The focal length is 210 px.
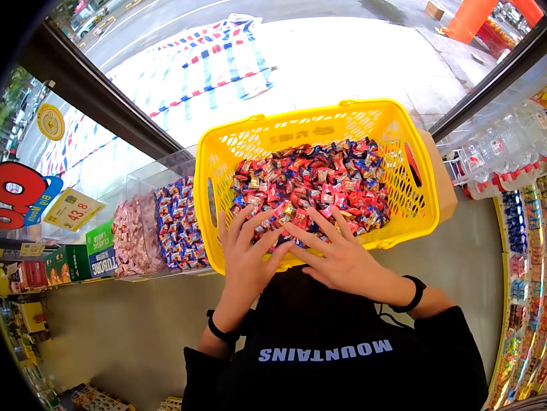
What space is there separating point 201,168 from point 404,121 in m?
0.452

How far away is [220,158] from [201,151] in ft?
0.238

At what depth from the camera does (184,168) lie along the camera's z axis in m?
0.602

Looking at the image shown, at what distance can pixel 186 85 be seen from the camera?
2.034 metres

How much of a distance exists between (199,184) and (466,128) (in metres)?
1.963

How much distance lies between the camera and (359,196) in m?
0.516

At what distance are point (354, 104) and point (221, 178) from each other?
34.6 cm

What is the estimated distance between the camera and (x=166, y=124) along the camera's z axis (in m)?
2.047

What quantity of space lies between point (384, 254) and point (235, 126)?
2007mm

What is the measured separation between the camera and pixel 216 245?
39.0 centimetres

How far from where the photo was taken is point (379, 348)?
18.9cm

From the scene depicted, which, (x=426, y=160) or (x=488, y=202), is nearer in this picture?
(x=426, y=160)

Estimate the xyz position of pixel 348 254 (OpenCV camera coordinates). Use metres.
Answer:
(0.112, 0.075, 0.298)

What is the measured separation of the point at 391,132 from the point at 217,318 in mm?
553

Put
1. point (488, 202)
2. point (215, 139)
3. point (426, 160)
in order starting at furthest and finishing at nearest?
point (488, 202) > point (215, 139) > point (426, 160)

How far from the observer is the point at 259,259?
0.979 feet

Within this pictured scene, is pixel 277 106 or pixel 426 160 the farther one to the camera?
pixel 277 106

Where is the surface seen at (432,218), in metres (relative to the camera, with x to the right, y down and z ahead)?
(0.317, 0.024, 0.334)

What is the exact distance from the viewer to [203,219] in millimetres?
394

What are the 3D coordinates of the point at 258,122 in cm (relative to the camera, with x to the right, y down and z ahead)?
(-3.4, -17.4, 41.5)

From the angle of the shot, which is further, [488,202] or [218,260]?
[488,202]

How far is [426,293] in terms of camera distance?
0.934 feet

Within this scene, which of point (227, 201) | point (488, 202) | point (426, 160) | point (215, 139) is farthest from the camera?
point (488, 202)
